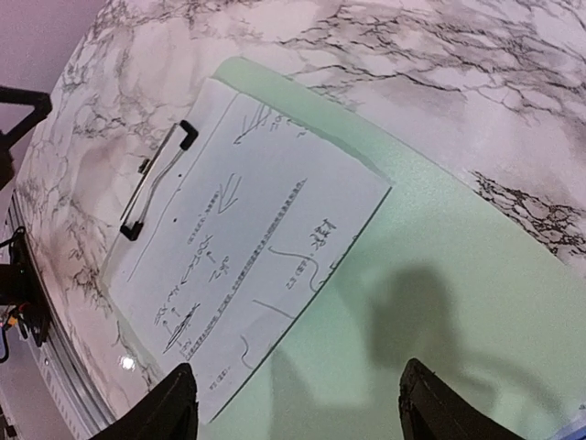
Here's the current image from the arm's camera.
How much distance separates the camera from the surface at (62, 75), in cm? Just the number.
36.9
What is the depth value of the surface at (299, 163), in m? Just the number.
0.172
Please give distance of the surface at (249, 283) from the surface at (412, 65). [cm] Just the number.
15.6
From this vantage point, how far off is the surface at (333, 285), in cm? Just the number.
15.6
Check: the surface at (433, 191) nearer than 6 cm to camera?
No
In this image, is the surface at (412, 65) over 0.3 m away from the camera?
No
